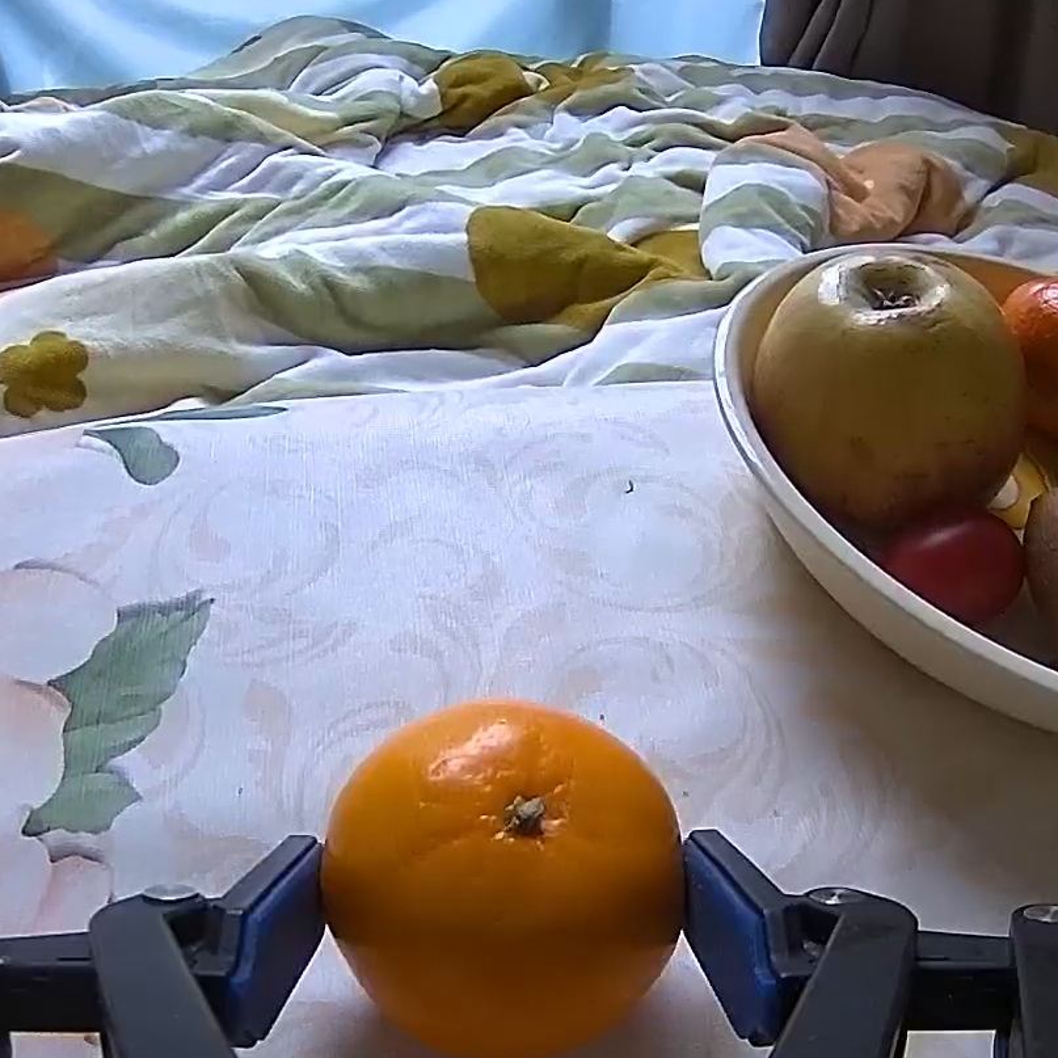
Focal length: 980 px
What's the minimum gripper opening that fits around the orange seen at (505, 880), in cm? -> 5.2 cm.
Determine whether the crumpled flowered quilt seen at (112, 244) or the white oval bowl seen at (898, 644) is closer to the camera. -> The white oval bowl.
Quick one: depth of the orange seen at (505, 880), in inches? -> 4.9 in.
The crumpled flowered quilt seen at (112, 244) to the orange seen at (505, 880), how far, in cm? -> 73.7 cm.
